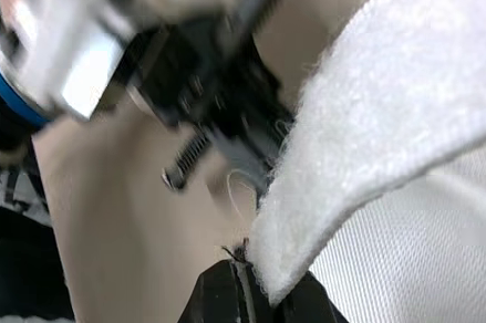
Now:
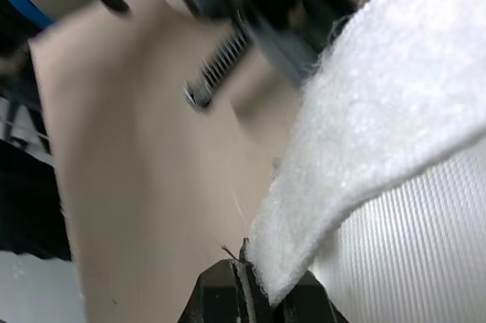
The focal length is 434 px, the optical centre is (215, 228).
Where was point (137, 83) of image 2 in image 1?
[125, 167]
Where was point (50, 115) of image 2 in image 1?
[50, 196]
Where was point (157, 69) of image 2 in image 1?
[141, 155]
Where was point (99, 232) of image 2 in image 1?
[98, 300]
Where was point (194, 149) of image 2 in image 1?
[175, 224]
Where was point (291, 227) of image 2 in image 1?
on the gripper
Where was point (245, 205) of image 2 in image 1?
hidden
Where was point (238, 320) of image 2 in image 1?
on the gripper
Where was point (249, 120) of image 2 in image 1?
[219, 197]
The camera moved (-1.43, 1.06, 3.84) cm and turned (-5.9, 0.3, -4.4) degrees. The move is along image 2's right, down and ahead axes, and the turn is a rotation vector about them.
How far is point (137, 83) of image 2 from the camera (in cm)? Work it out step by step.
Match in image 1: (125, 167)
Lens distortion: small
With the camera's turn undone = (125, 167) rotated by (5.9, -0.3, 4.4) degrees = (128, 114)
Shift in y = 114 - 83 = 31 px
Pixels from centre = 114 - 228 = -114 px
Depth = (focal length * move down - pixels from centre * move ahead) / shift = (434 * 1.06 - (-114) * 3.84) / 31 = (460.04 - (-437.76)) / 31 = 897.8 / 31 = 29.0 cm
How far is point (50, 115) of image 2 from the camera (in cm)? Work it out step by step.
Match in image 1: (50, 196)
Lens distortion: small
With the camera's turn undone = (50, 196) rotated by (5.9, -0.3, 4.4) degrees = (50, 138)
Shift in y = 138 - 115 = 23 px
Pixels from centre = 138 - 228 = -90 px
Depth = (focal length * move down - pixels from centre * move ahead) / shift = (434 * 1.06 - (-90) * 3.84) / 23 = (460.04 - (-345.6)) / 23 = 805.64 / 23 = 35.0 cm
